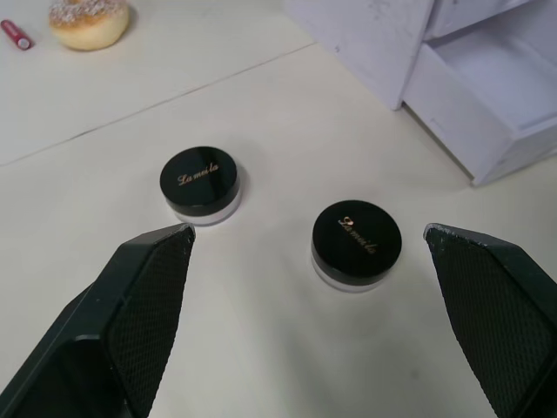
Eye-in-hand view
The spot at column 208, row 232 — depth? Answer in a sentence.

Relative to the camera, the spot at column 208, row 232 sits at a depth of 240 mm.

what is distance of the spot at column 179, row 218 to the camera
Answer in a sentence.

In this image, the depth of the spot at column 179, row 218 is roughly 241 mm.

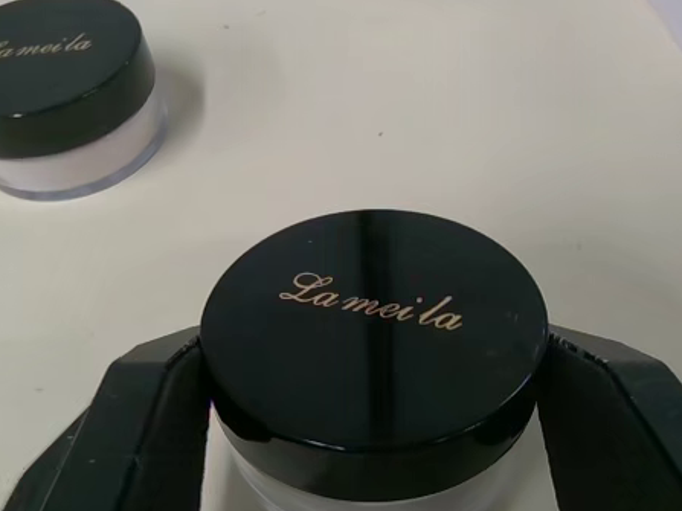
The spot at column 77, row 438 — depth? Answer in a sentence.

Relative to the camera, the spot at column 77, row 438 sits at a depth of 60 mm.

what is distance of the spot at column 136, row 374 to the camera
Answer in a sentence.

In this image, the depth of the spot at column 136, row 374 is roughly 70 mm.

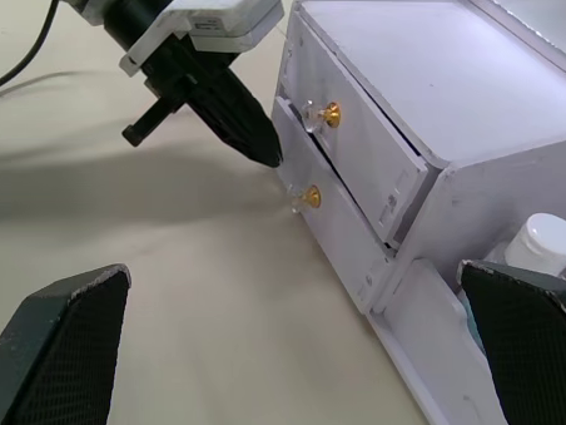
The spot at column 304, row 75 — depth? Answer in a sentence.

Relative to the camera, the spot at column 304, row 75 sits at a depth of 293 mm.

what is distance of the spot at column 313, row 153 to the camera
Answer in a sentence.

In this image, the depth of the spot at column 313, row 153 is roughly 301 mm.

